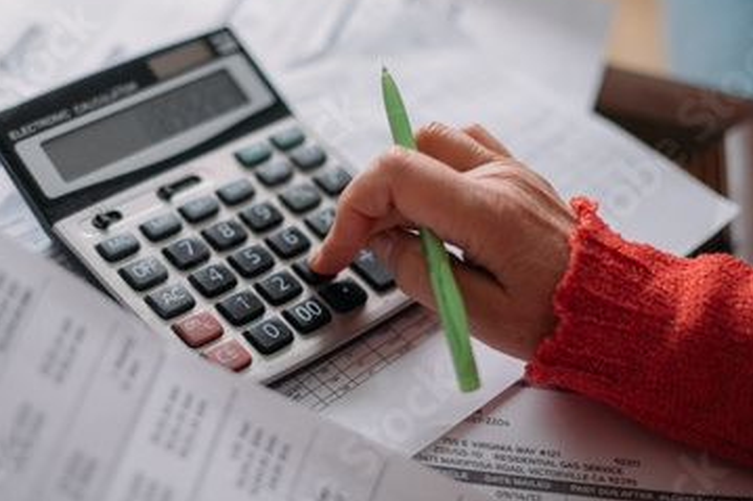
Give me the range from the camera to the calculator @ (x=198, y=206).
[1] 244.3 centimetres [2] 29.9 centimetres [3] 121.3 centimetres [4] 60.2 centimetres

[4]

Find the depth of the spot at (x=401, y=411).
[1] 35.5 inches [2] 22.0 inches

[2]

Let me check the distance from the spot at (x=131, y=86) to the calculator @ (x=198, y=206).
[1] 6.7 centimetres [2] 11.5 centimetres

[1]

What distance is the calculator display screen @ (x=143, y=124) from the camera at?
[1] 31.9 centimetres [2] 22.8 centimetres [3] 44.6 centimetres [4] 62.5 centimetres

[4]

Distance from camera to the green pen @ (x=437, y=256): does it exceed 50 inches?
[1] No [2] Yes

[1]

